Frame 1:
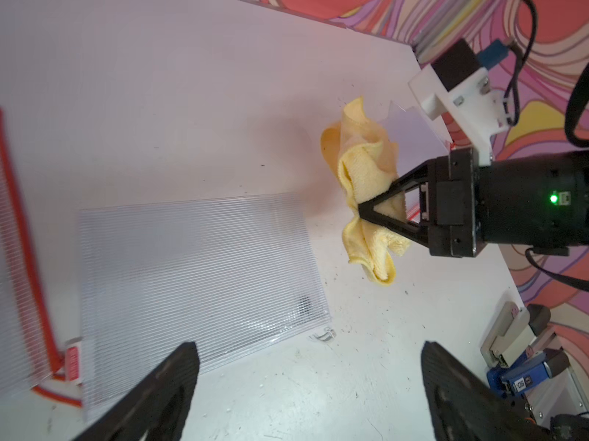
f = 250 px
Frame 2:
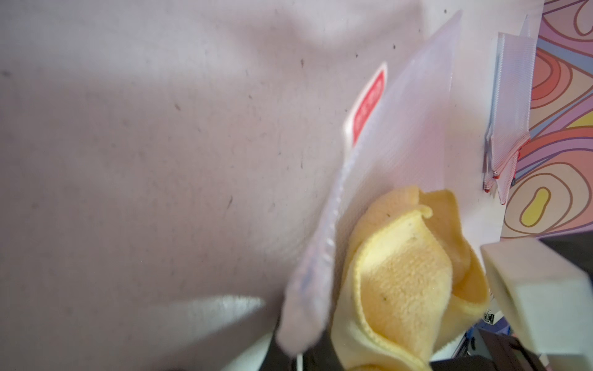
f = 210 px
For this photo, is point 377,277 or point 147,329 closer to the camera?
point 147,329
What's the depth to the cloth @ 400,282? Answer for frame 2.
9.0 centimetres
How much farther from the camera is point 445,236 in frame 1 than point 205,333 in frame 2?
9.1 centimetres
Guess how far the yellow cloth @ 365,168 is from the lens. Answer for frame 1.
20.8 centimetres
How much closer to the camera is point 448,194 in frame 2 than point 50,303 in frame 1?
10.4 centimetres
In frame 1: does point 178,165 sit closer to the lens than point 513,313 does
yes
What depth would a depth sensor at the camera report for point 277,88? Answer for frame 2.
7.1 centimetres
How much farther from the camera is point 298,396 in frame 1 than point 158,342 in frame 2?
21.3 centimetres
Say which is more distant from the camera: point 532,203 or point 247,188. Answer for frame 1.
point 247,188
